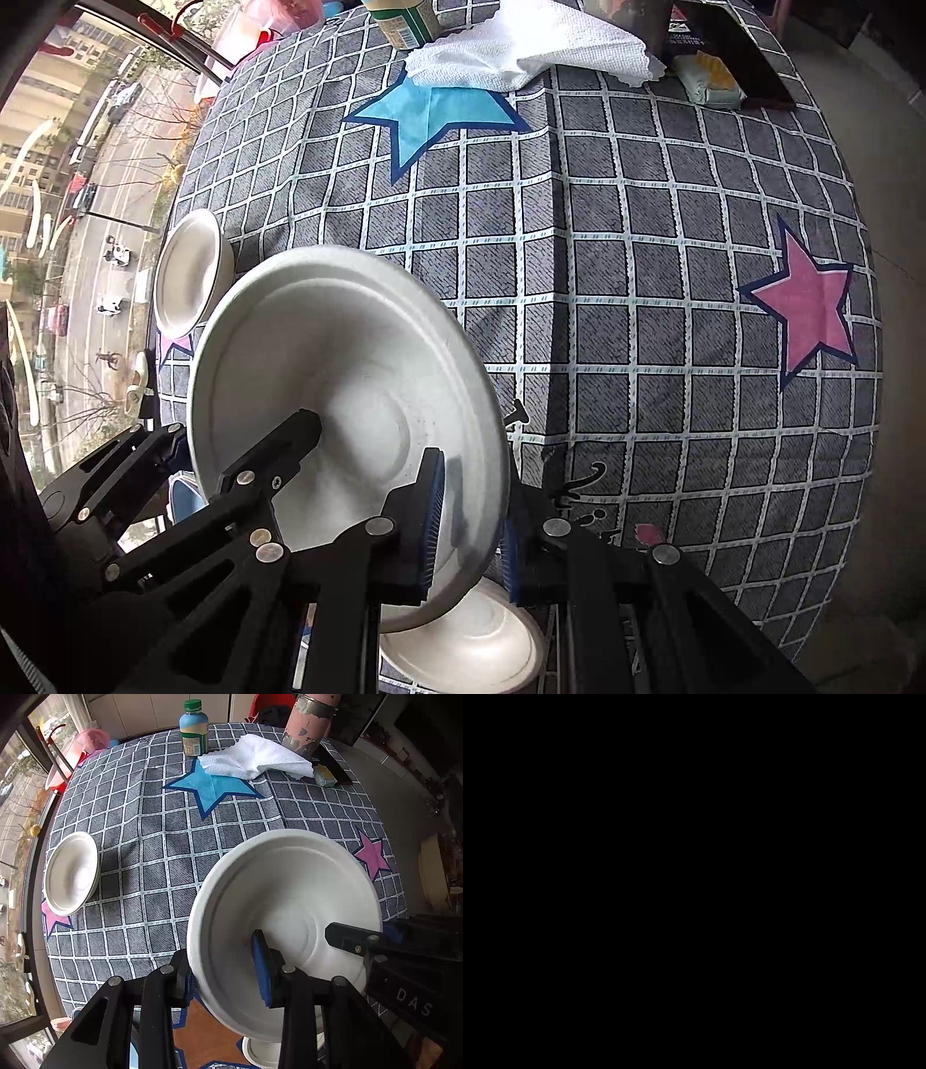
> How far is the grey checked tablecloth near 161,844 from where the picture was taken?
23.6 centimeters
> Can you tell me whether pixel 249,780 or pixel 263,863 is closer to the camera?
pixel 263,863
> What's the depth to the large white moulded-fibre plate near 289,913?
12.8 centimeters
